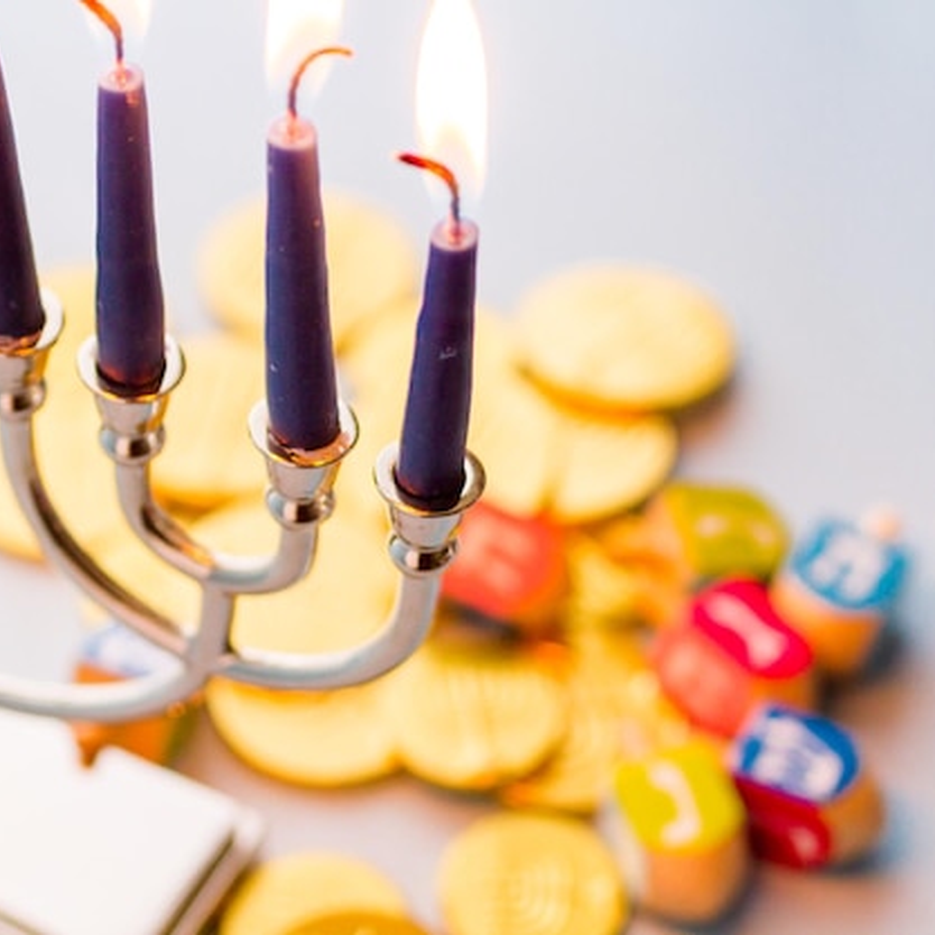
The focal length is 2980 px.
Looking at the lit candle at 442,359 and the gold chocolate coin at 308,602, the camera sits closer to the lit candle.
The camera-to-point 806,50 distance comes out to 70.6cm.
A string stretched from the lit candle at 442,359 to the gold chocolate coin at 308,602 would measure 19.5cm.
